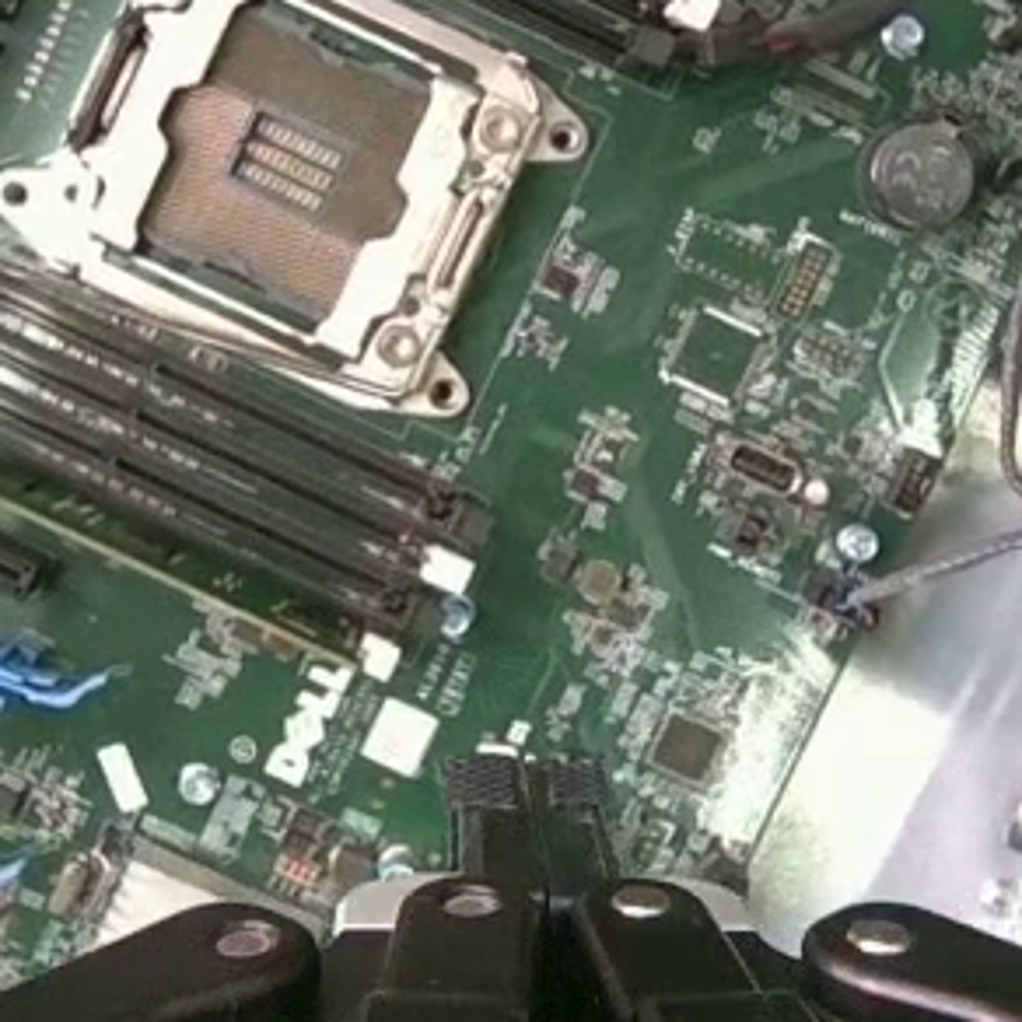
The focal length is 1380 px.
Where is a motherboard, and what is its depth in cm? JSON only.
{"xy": [145, 327], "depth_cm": 27.6}
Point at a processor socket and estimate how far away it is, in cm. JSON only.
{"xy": [285, 169], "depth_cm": 27.4}
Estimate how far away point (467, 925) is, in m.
0.10
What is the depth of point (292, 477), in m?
0.27
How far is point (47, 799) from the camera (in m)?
0.28
